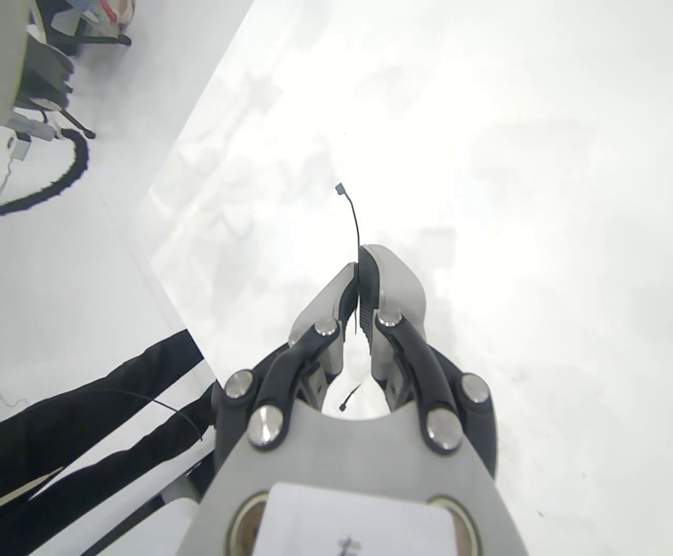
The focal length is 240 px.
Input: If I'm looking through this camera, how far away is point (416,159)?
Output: 0.211 m.
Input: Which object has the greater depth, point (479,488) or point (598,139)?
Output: Point (598,139).
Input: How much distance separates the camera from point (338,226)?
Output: 0.240 m.
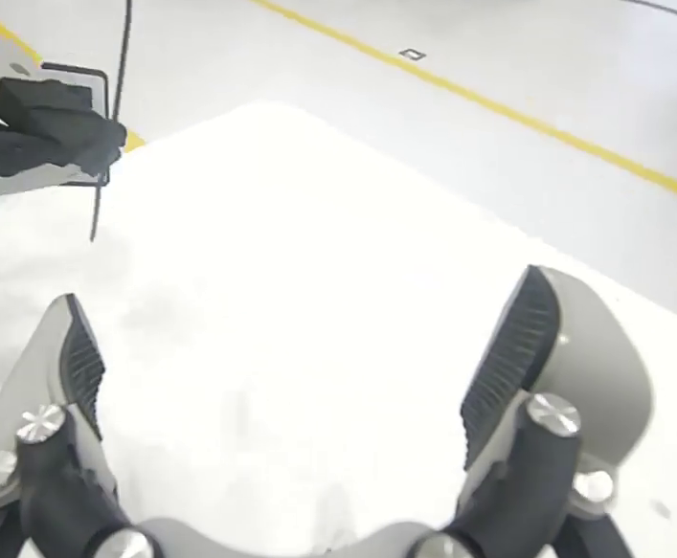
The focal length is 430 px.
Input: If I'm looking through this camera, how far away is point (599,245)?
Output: 1.595 m.
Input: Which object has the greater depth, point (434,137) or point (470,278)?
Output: Point (434,137).
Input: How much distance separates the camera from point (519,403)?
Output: 0.082 m.
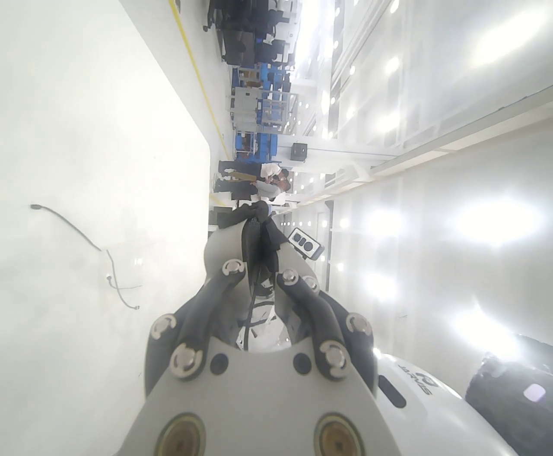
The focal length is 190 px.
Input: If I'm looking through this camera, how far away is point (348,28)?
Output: 4.486 m.
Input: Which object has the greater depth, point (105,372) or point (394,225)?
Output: Point (394,225).
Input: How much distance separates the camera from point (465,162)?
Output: 3.396 m.
